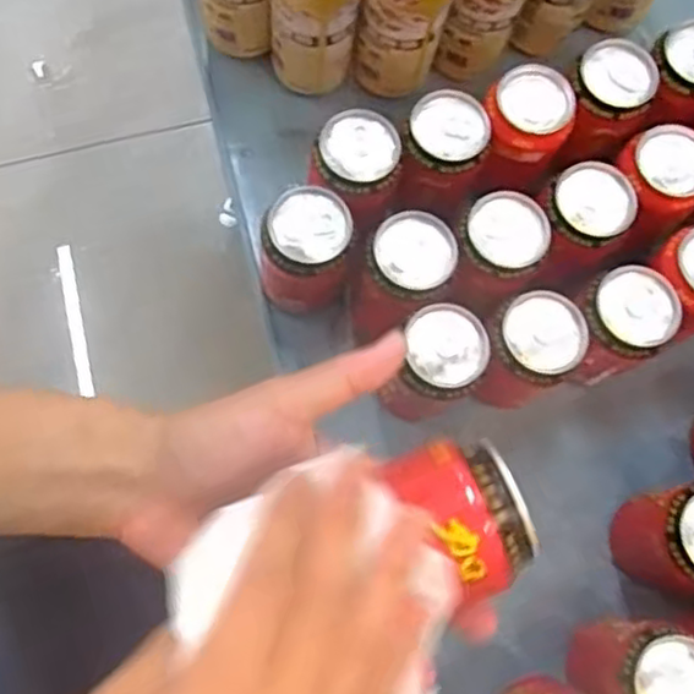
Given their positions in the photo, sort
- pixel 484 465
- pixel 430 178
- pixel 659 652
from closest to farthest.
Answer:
1. pixel 484 465
2. pixel 659 652
3. pixel 430 178

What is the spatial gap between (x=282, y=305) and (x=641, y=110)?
0.974 ft

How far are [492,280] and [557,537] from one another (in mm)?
199

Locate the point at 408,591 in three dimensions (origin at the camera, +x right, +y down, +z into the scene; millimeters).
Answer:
(23, 91, 325)

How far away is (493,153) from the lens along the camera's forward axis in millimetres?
583

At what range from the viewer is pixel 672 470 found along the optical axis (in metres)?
0.646

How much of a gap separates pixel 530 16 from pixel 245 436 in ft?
1.472

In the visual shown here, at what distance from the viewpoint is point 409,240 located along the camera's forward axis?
0.549 m

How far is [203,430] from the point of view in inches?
14.26

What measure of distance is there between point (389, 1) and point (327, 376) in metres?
0.314

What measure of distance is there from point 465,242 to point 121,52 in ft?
4.418

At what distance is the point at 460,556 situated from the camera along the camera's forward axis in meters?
0.335

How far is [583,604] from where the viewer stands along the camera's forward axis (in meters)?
0.607

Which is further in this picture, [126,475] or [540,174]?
[540,174]

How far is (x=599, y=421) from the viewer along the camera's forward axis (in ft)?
2.105

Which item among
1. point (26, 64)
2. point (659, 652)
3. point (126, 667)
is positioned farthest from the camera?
point (26, 64)

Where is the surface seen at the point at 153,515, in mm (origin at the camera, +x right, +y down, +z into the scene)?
(-85, 73, 376)

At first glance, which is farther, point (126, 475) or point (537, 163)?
point (537, 163)

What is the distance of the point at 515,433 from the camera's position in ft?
2.077

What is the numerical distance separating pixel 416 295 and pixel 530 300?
7.5 centimetres

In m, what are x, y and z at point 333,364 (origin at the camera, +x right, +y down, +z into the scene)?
(-0.006, 0.007, 0.366)

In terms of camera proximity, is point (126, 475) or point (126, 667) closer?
point (126, 667)

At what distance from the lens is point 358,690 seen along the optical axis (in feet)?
1.028
